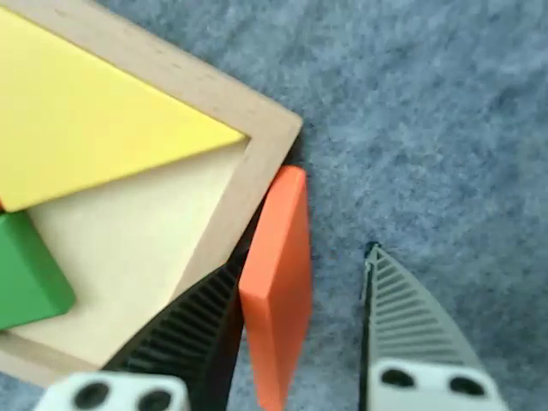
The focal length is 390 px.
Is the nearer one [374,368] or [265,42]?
[374,368]

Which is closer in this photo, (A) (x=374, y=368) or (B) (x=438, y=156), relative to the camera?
(A) (x=374, y=368)

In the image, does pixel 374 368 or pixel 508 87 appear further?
pixel 508 87

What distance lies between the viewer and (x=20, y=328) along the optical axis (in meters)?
0.13

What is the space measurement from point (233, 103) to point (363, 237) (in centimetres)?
5.6

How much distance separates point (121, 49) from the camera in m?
0.09

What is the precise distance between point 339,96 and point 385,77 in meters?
0.01

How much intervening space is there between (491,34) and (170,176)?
0.09 metres

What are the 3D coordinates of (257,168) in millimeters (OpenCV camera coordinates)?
(-4, -10, 101)

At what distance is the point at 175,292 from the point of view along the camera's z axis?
0.405 feet

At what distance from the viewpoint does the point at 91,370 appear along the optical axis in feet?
0.45

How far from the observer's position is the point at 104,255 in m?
0.12

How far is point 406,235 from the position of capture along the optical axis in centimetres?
11.8

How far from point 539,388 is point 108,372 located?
0.15 meters

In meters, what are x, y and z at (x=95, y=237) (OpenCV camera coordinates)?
(-0.055, 0.010, 0.119)

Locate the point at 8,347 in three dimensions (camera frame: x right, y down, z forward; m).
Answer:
(-0.091, 0.049, 0.133)

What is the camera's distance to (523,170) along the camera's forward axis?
0.354ft

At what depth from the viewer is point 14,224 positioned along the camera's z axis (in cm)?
11.0

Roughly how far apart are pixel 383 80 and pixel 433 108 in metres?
0.01

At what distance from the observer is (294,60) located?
98mm

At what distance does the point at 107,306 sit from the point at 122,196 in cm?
4.3
